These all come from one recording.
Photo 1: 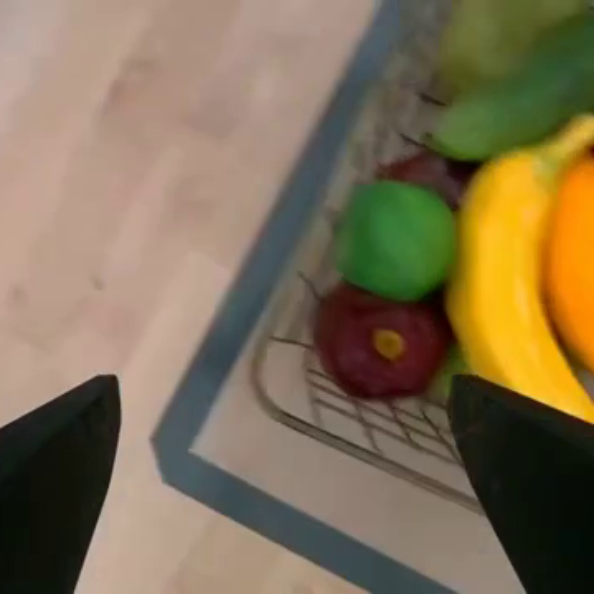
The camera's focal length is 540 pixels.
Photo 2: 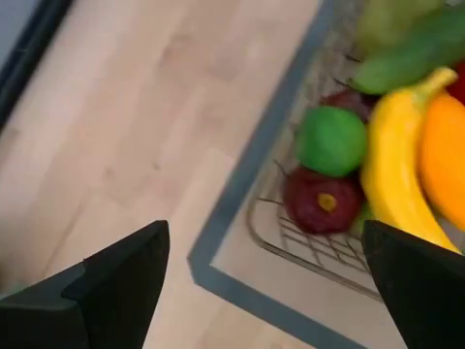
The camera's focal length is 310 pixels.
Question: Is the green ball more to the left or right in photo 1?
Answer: Right.

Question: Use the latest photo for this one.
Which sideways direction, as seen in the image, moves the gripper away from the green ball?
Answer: Left.

